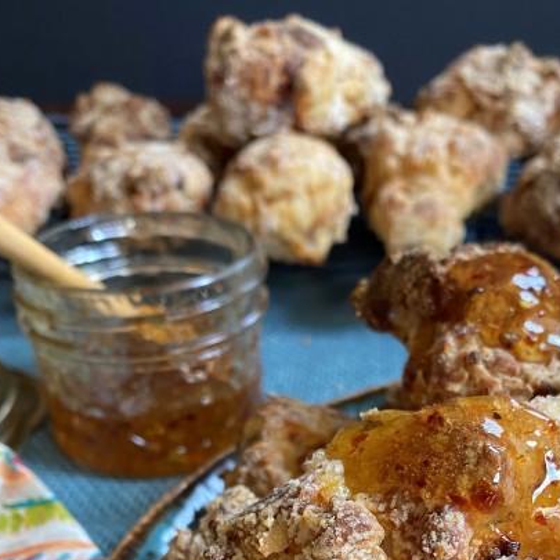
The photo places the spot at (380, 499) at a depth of 21.3 centimetres.
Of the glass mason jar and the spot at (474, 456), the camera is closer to the spot at (474, 456).
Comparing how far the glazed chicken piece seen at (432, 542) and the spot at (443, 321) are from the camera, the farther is the spot at (443, 321).
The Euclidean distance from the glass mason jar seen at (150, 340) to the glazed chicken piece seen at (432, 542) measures 16.6 centimetres.
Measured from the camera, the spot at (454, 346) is 25.3 centimetres away.
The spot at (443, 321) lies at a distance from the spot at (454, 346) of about 1.2 centimetres.
